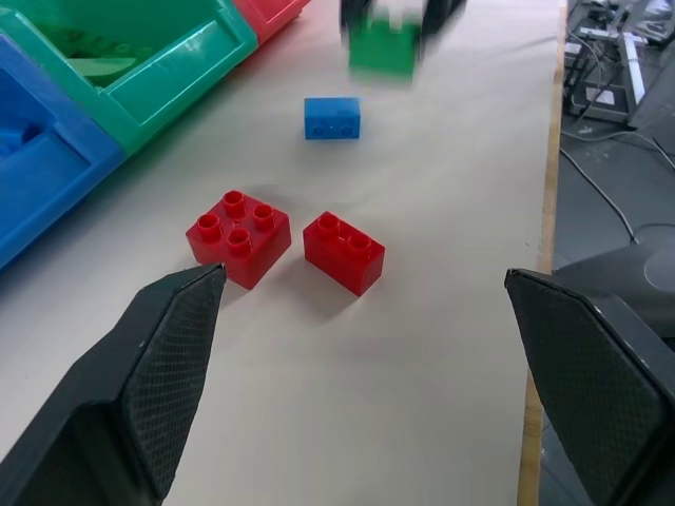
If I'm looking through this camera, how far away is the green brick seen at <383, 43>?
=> About 21.3 centimetres.
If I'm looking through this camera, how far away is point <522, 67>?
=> About 29.8 centimetres.
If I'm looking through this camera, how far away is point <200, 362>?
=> About 8.3 centimetres.
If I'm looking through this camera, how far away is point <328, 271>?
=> About 19.1 centimetres.
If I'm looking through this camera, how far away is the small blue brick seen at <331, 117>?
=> About 24.0 centimetres.
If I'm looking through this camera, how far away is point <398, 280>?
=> About 19.0 centimetres.
